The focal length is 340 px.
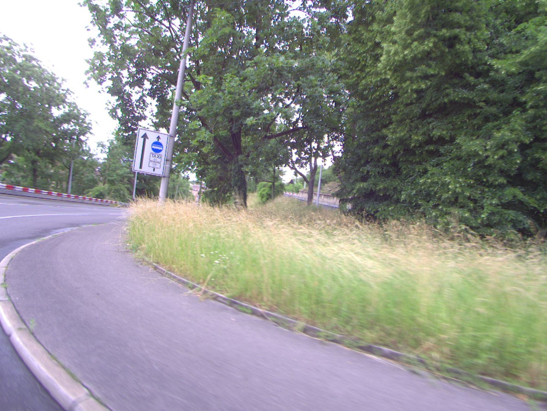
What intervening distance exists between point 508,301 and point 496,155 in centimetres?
685

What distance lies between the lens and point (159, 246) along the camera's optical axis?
273 inches

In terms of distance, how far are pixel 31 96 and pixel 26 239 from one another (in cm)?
2900

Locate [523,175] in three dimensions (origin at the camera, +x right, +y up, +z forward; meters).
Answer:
(8.14, 0.92, 11.11)

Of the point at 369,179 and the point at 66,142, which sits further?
the point at 66,142

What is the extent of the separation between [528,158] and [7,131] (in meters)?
37.5

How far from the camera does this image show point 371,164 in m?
13.9

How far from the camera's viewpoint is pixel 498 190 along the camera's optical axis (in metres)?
9.73

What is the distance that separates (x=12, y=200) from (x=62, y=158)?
75.2 feet

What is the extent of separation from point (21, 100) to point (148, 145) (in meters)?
23.0

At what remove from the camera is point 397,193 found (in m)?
13.2

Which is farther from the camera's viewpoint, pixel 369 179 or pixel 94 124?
pixel 94 124

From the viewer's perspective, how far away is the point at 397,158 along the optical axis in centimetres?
1353

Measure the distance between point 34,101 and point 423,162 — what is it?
33599 mm

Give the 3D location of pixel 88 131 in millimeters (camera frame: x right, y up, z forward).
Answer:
(-20964, 8040, 38120)

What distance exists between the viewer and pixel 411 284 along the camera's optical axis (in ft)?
13.2

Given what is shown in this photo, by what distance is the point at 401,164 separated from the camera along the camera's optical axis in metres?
12.7

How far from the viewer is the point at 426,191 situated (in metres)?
11.5

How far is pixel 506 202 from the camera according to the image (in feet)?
31.0

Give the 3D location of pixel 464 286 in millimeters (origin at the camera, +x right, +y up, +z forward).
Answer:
(2901, -1187, 5126)

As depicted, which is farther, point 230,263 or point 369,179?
point 369,179

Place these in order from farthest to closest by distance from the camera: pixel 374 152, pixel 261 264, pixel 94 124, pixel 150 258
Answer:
pixel 94 124
pixel 374 152
pixel 150 258
pixel 261 264

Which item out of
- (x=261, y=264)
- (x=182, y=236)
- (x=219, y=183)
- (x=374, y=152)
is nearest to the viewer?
(x=261, y=264)
